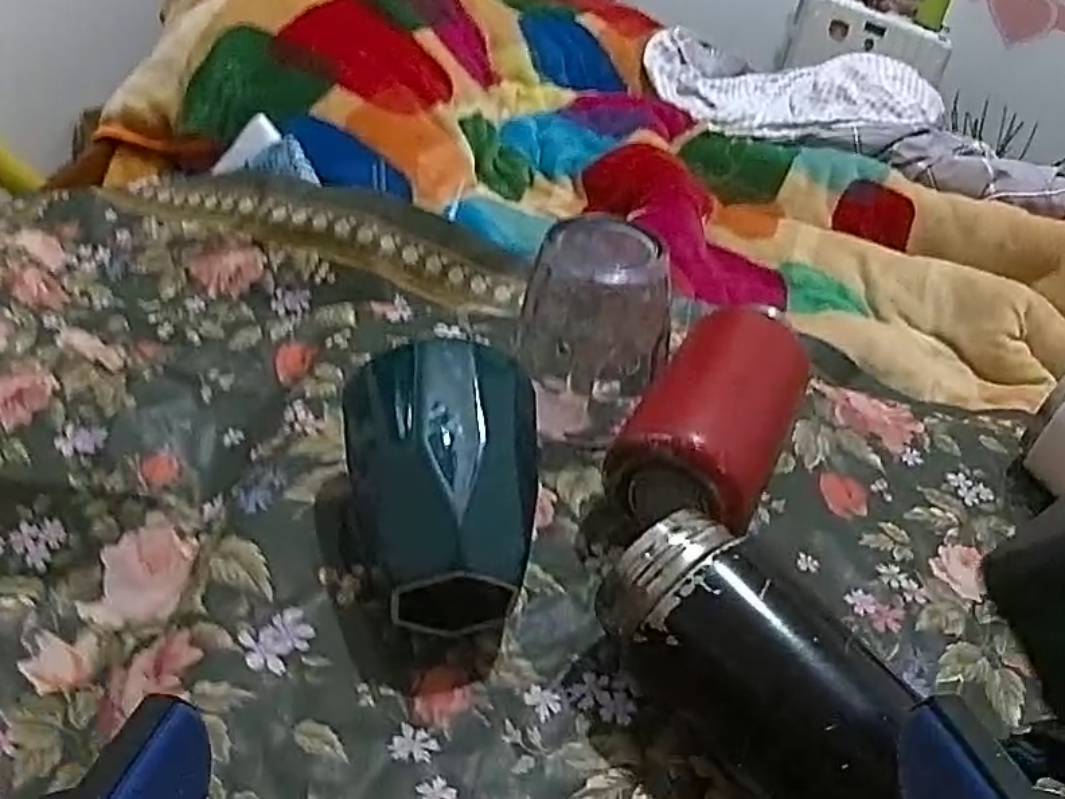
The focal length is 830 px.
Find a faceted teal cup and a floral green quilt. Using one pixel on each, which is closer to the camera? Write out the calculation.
Faceted teal cup: pixel (440, 478), depth ~ 26.5 cm
Floral green quilt: pixel (43, 437), depth ~ 34.8 cm
Comparison: 26.5 < 34.8
Closer: faceted teal cup
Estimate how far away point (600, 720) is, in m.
0.278
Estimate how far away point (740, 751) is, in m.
0.237
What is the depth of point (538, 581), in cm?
31.4
